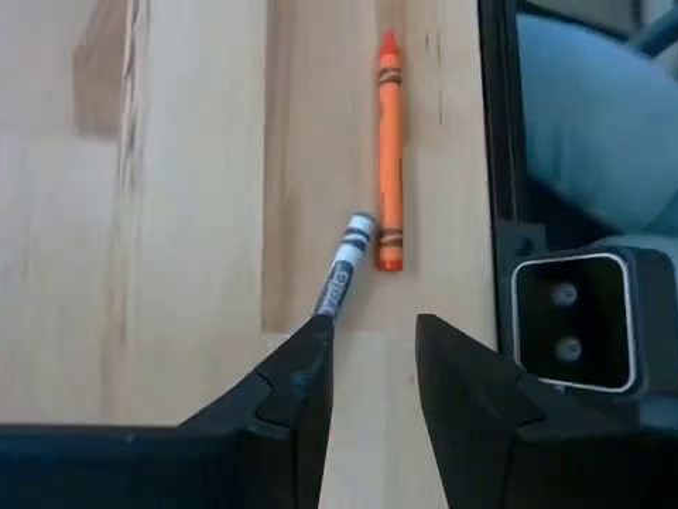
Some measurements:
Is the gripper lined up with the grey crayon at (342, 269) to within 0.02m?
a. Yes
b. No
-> a. Yes
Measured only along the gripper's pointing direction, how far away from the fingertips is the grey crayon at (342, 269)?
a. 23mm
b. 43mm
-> b. 43mm
